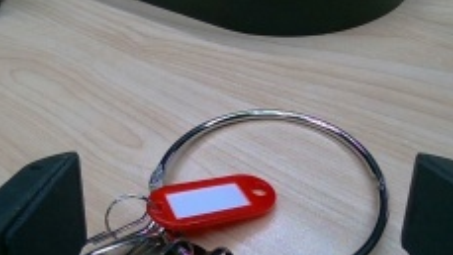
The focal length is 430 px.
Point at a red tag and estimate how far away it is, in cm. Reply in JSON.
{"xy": [202, 204], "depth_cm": 14.8}
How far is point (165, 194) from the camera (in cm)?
15.0
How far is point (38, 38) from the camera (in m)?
0.255
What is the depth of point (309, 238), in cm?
14.7
